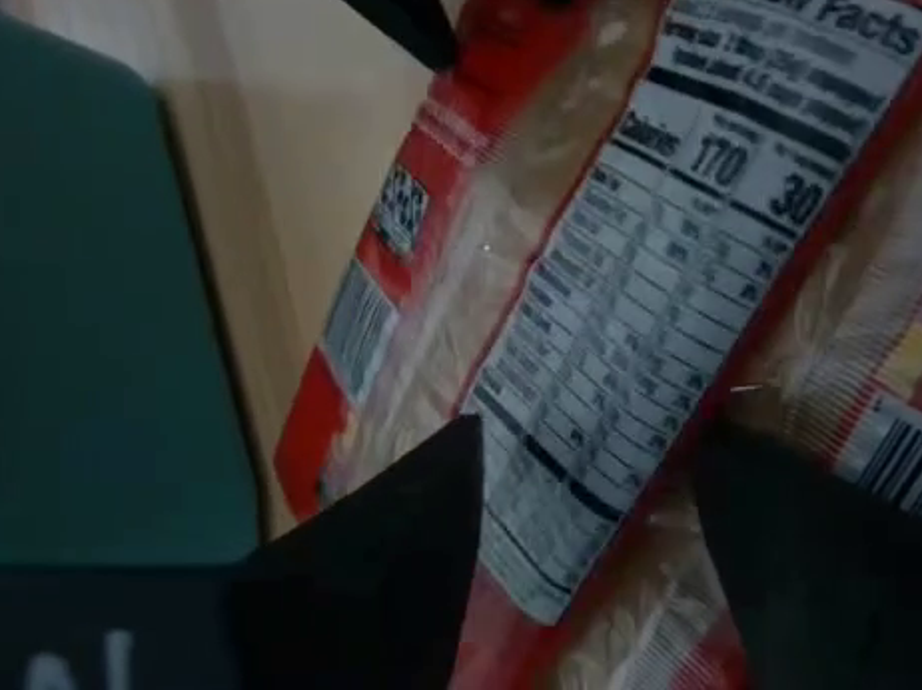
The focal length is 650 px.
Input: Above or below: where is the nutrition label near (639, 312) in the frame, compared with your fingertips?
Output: In the frame, the nutrition label near (639, 312) is above the fingertips.
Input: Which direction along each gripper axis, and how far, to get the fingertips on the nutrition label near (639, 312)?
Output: It needs 0.007 meters right, 0.021 meters up and 0.011 meters forward.
